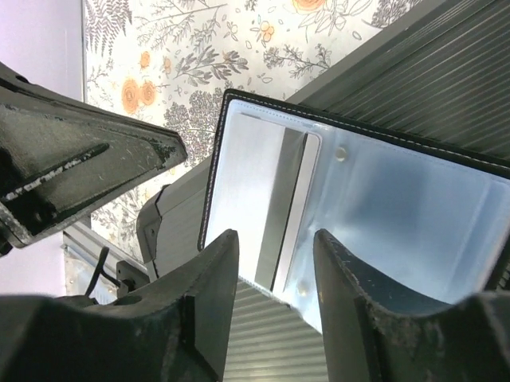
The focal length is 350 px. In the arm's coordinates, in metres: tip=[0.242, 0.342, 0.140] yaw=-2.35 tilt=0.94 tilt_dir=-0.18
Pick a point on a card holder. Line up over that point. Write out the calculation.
Card holder: at (432, 207)
Going straight down, the gripper lands at: (302, 227)
Error right in the image ≈ 0.058 m
Error up in the image ≈ 0.015 m
Image right, in the arm's axes = (cos(yaw), sin(yaw)) = (cos(-2.35), sin(-2.35)) = (-0.703, -0.711)
Image up, in the arm's axes = (-sin(yaw), cos(yaw)) = (0.711, -0.703)
Move = error right × image right + error up × image up = 0.058 × (-0.703, -0.711) + 0.015 × (0.711, -0.703) = (-0.030, -0.052) m
Target = tip + move = (0.242, 0.342) + (-0.030, -0.052) = (0.212, 0.290) m
Distance to move = √((-0.030)² + (-0.052)²) = 0.060 m
Lined up before the move (within 0.02 m)? 0.060 ≥ 0.02, so no
